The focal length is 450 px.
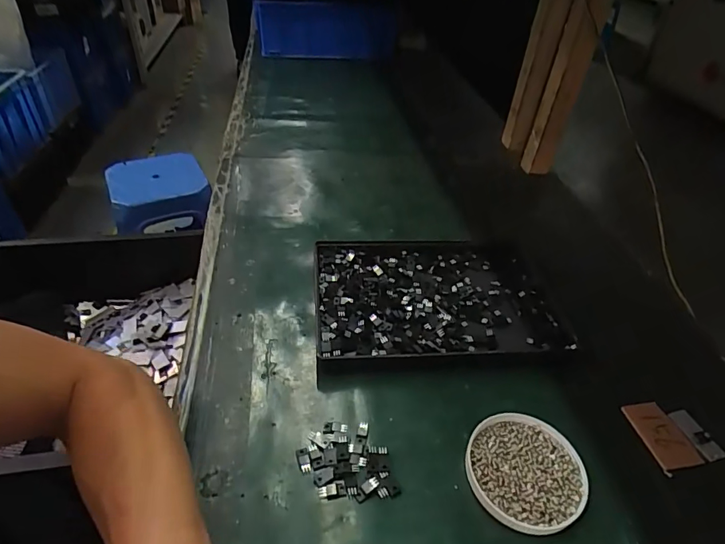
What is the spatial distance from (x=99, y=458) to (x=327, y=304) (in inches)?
10.77

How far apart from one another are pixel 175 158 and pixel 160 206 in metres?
0.211

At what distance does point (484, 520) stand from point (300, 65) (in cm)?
137.8

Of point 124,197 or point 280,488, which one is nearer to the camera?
point 280,488

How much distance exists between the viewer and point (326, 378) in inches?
18.06

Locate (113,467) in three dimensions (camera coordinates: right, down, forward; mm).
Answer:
(-164, 129, 293)

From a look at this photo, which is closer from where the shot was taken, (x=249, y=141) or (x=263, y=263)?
(x=263, y=263)

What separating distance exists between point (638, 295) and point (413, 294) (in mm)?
345

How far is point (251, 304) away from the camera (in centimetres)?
52.5

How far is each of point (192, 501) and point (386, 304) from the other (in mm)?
283

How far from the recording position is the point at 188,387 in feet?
1.418

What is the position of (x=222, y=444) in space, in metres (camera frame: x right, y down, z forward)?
(-0.124, 0.152, 0.394)

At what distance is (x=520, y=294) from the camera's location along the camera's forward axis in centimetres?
55.9

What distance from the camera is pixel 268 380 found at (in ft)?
1.478

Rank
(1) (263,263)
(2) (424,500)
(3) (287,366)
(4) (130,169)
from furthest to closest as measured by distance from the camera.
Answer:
(4) (130,169)
(1) (263,263)
(3) (287,366)
(2) (424,500)

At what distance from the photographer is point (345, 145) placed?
906 millimetres

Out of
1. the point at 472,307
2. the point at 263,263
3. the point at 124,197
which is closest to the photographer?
the point at 472,307

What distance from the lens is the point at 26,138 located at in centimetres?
191.1

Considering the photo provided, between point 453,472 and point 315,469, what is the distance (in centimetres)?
11.9

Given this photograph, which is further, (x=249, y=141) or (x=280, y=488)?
(x=249, y=141)

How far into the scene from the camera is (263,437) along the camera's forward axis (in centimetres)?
40.6

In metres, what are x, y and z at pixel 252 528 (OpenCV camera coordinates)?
(-0.085, 0.199, 0.346)

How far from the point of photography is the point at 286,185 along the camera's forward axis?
0.736m
